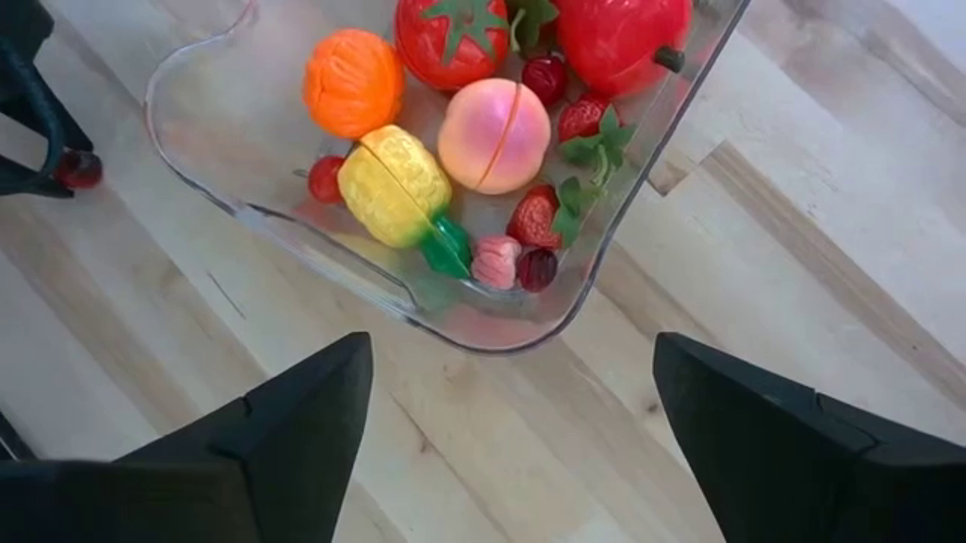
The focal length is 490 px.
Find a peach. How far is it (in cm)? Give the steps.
Position in the image: (494, 130)
Edge pixels: (475, 190), (513, 82)
Apparent span = √((513 - 475)² + (190 - 82)²) = 114 px
True span ≈ 5.2 cm
Depth = focal length · true span / apparent span = 490 · 5.2 / 114 = 22.4 cm
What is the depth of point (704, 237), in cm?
25.0
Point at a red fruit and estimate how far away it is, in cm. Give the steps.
Position in the image: (529, 227)
Edge pixels: (533, 187), (533, 245)
Apparent span = 245 - 187 = 58 px
True span ≈ 2.7 cm
Depth = focal length · true span / apparent span = 490 · 2.7 / 58 = 22.8 cm
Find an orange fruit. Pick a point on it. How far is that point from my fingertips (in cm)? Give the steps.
Where the fingertips would meet: at (528, 353), depth ≈ 10.9 cm
Orange fruit: at (353, 83), depth ≈ 22.4 cm
Forward = object depth - fingertip depth = 22.4 - 10.9 = 11.5 cm
Right of the fingertips ≈ -6.8 cm
Down from the fingertips ≈ -10.3 cm
Distance = √(forward² + right² + down²) = √(11.5² + (-6.8)² + (-10.3)²) = 16.9 cm
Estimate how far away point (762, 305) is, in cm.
24.5
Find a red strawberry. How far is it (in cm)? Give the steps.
Position in the image: (578, 122)
Edge pixels: (574, 136), (591, 94)
Apparent span = √((591 - 574)² + (136 - 94)²) = 45 px
True span ≈ 2.1 cm
Depth = focal length · true span / apparent span = 490 · 2.1 / 45 = 22.9 cm
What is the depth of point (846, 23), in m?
0.245
